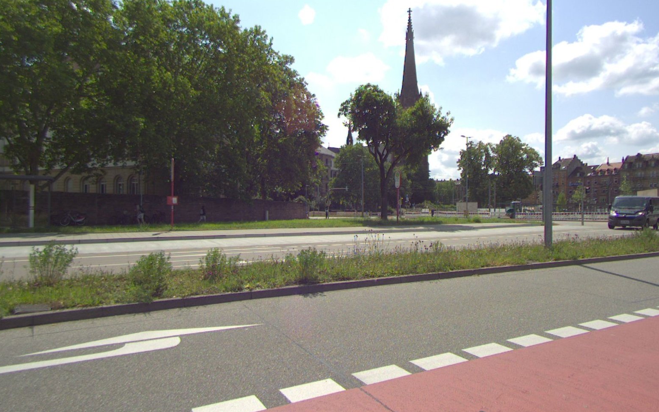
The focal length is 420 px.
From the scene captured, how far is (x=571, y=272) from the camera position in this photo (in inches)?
363

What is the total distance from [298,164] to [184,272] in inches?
1499

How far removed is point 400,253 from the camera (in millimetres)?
9216

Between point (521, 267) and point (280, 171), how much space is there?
117 ft

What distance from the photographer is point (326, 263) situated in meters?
8.18

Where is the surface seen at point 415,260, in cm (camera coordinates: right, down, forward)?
(189, 117, 933)

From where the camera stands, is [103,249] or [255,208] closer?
[103,249]

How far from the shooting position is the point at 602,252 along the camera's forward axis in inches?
471

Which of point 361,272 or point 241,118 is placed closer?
point 361,272

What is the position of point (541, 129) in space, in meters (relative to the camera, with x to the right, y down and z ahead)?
(6.04, -2.11, 12.20)

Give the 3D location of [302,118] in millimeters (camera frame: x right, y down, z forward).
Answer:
(-3196, -9830, 48646)

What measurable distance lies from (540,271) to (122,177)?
163 ft

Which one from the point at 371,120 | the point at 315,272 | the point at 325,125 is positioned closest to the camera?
the point at 315,272

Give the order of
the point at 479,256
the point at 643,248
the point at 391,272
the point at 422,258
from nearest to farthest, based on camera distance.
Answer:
the point at 391,272 → the point at 422,258 → the point at 479,256 → the point at 643,248

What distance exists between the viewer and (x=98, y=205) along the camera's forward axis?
30.3 meters

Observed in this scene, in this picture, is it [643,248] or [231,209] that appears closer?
[643,248]

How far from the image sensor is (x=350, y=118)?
111ft

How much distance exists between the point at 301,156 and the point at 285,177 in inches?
117

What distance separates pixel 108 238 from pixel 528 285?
1588cm

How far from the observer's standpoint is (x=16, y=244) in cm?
1482

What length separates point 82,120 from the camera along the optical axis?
26.7 metres

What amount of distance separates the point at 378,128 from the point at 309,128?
14555 mm

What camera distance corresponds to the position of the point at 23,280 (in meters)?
6.32
